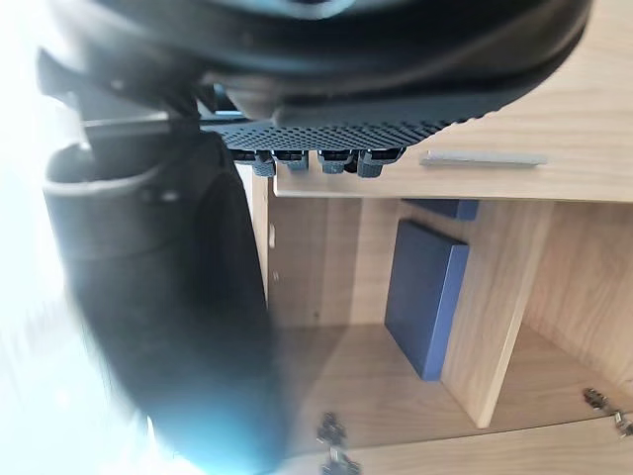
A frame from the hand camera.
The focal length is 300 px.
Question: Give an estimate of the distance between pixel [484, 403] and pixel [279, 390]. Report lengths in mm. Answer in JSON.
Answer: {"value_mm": 555}

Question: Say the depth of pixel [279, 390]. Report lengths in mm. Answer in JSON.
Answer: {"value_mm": 75}

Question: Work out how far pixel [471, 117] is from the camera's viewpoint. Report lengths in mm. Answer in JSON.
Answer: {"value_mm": 62}

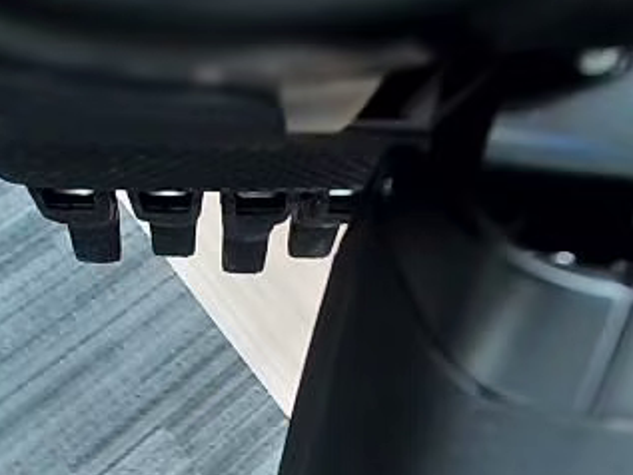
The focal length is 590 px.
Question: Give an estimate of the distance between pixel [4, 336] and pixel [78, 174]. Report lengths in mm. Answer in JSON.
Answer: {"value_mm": 559}

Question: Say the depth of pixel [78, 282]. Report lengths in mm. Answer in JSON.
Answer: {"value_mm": 610}

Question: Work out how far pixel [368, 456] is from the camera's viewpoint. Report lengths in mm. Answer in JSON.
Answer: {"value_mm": 58}

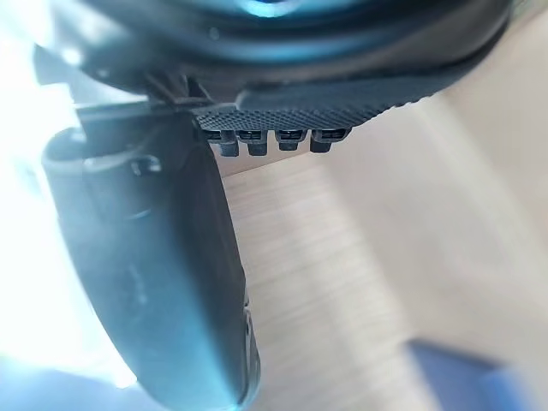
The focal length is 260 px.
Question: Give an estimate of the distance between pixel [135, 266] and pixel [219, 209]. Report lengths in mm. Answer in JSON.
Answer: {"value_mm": 22}

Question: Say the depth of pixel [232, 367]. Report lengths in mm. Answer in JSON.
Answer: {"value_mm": 73}

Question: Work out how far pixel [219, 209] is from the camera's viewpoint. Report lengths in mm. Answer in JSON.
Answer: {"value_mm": 64}

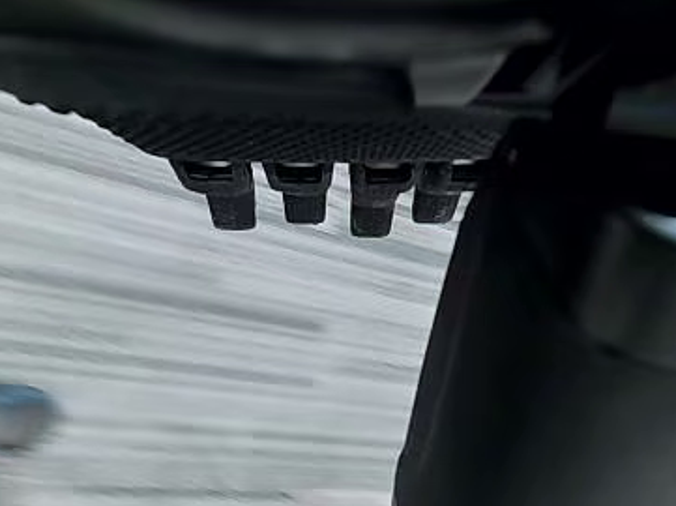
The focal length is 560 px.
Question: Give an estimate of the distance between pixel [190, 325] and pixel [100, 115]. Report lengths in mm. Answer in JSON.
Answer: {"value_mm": 578}

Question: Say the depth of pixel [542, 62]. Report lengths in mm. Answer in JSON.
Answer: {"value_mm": 52}

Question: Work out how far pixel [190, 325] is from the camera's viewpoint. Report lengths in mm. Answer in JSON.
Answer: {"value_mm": 619}

